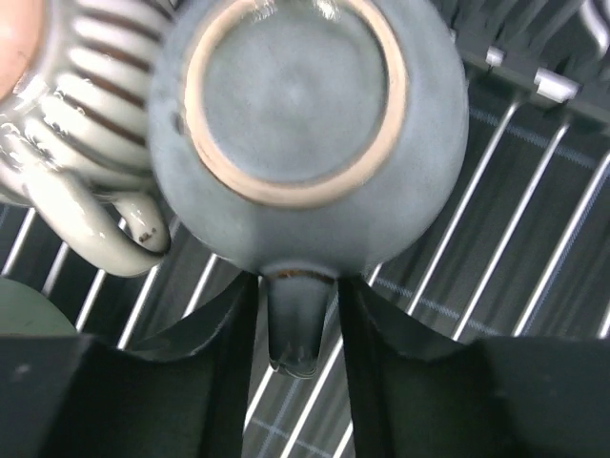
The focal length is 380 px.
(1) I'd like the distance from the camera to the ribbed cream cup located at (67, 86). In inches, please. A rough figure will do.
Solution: about 4 in
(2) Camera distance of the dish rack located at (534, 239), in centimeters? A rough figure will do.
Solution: about 21 cm
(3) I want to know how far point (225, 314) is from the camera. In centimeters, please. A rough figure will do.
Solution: about 10 cm
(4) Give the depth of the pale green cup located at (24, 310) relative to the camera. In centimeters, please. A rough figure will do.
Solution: about 17 cm
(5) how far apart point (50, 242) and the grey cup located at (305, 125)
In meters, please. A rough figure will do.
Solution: about 0.21 m
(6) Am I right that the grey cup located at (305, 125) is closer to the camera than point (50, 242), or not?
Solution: yes
